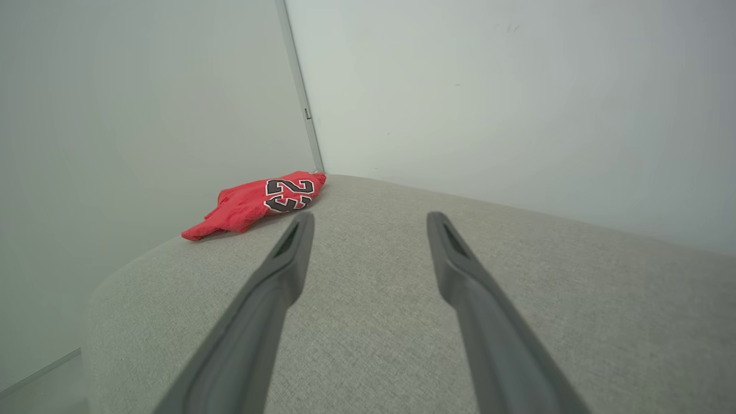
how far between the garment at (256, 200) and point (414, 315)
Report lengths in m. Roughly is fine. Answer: 0.32 m
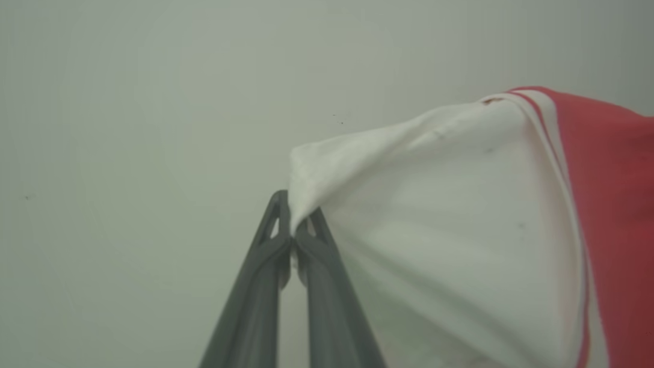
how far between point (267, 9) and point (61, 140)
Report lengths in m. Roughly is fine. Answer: 0.33 m
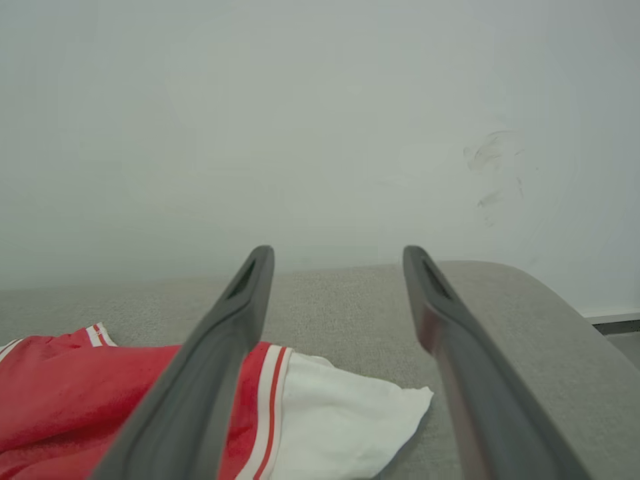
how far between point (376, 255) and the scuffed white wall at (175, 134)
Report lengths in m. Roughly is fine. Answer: 0.41 m
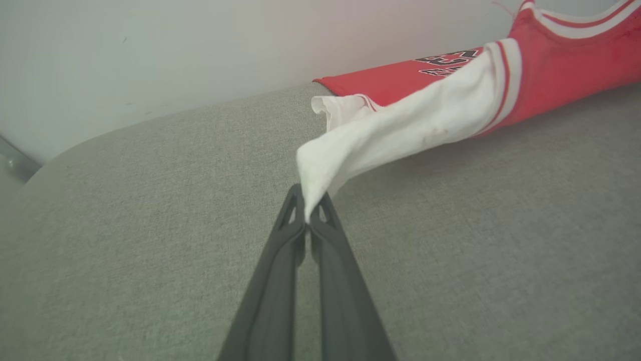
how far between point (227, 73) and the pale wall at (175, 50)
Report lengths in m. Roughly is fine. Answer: 0.09 m
